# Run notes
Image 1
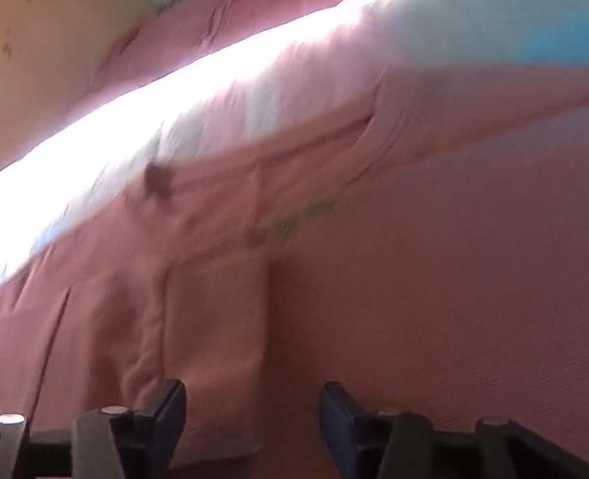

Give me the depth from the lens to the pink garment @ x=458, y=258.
approx. 0.182 metres
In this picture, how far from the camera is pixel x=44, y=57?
approx. 1.348 metres
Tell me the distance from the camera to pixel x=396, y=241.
approx. 0.201 metres
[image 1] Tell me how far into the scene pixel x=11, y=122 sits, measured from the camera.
approx. 1.166 metres
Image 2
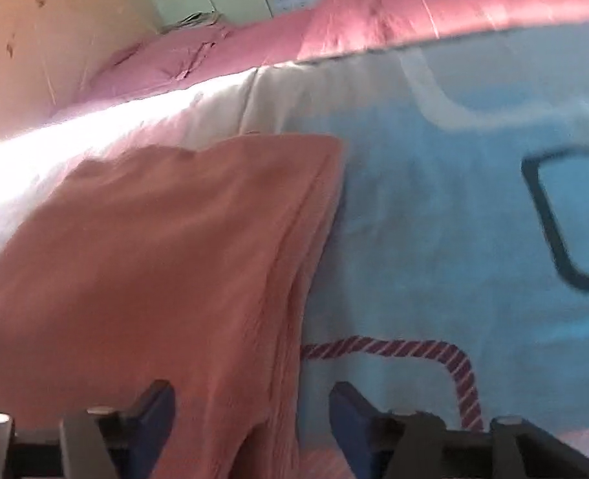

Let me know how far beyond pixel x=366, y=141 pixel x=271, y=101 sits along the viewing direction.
approx. 0.100 metres
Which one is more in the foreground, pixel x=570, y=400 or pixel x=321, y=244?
pixel x=570, y=400
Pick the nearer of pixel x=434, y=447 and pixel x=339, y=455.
pixel x=434, y=447
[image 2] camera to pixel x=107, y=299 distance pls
approx. 0.244 metres
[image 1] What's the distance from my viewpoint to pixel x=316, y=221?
approx. 0.231 metres
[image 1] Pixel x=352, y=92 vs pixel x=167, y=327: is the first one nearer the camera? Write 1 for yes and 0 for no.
0
